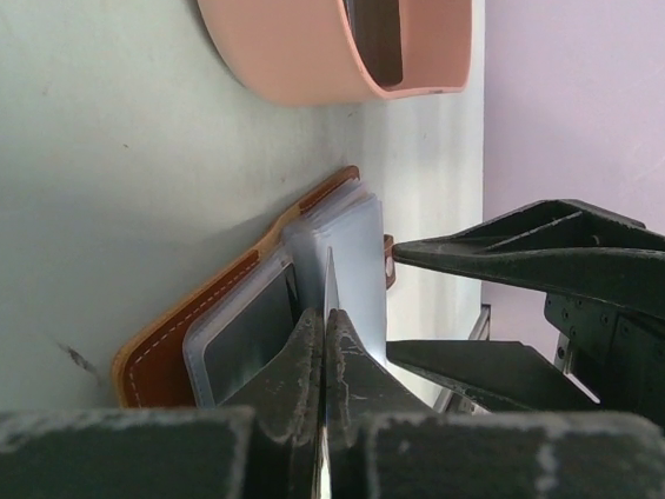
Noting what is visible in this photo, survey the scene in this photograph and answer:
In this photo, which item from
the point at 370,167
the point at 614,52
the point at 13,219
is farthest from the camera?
the point at 614,52

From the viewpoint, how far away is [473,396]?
0.212m

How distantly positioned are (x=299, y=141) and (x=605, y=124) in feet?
1.920

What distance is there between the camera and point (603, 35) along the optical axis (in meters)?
0.621

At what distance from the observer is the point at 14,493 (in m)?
0.030

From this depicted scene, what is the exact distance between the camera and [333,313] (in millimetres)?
138

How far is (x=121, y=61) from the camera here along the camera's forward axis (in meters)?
0.112

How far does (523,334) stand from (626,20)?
427 mm

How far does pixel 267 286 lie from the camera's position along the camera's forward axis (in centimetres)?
14.6

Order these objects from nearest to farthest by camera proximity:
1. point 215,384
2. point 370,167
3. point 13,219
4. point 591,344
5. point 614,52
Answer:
point 13,219 < point 215,384 < point 591,344 < point 370,167 < point 614,52

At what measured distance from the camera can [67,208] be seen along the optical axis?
0.331 ft

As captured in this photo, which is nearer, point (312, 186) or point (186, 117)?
point (186, 117)

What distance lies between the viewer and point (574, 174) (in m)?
0.664

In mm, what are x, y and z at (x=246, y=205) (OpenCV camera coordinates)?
(-27, -14, 159)

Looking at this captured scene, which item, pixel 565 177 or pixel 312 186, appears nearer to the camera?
pixel 312 186

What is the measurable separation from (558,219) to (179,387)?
182 mm

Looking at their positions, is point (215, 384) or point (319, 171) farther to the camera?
point (319, 171)

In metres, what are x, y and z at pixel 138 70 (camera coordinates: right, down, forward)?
(-0.045, -0.041, 0.117)

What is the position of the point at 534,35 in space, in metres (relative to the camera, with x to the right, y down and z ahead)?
(0.259, -0.274, 0.652)

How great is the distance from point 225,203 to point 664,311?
0.141 meters

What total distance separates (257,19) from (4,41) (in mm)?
56

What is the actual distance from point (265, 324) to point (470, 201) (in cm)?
45.7

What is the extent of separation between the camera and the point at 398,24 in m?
0.262
